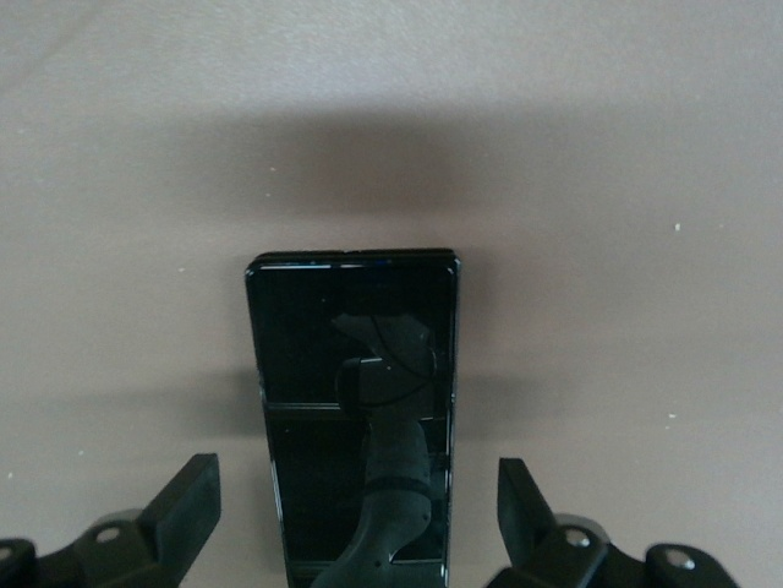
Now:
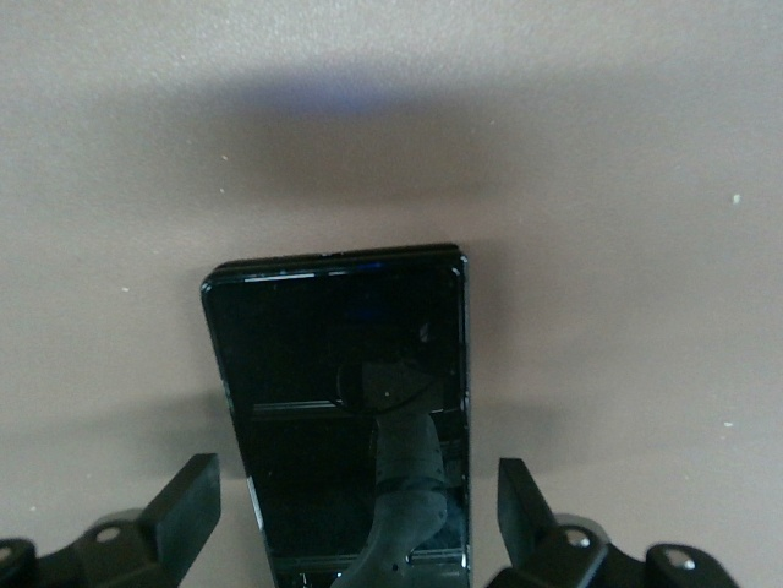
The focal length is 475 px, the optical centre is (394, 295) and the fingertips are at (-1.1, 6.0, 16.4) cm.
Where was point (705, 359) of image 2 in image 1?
[653, 359]
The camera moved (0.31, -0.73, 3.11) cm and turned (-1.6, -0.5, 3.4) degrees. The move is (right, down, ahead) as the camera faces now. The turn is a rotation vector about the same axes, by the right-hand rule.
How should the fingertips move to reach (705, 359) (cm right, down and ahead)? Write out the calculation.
In image 1: (653, 359)
Lens distortion: small
Without the rotation = (653, 359) rotated by (1.6, 0.5, -3.4) degrees = (661, 330)
Shift in x = 661 - 705 = -44 px
Pixels from centre = 661 - 394 = 267 px
Depth = (focal length * move right - pixels from centre * move ahead) / shift = (475 * 0.31 - 267 * 3.11) / (-44) = (147.25 - 830.37) / (-44) = -683.12 / (-44) = 15.5 cm
Right of the camera: about 10.3 cm
Down from the camera: about 2.1 cm
From the fingertips = (right, down, depth) - fingertips = (10.3, 2.1, 15.5) - (-1.1, 6.0, 16.4) = (11.4, -3.9, -0.9) cm
Would the fingertips close on that exact spot? no
